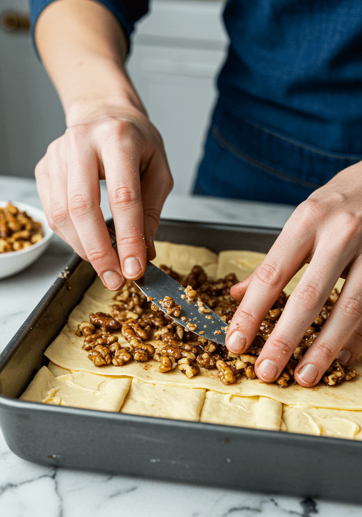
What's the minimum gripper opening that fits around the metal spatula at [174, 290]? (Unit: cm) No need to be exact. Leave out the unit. 2
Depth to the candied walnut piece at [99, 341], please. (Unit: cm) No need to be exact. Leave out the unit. 47
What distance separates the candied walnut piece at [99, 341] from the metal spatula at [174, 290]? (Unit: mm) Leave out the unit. 63
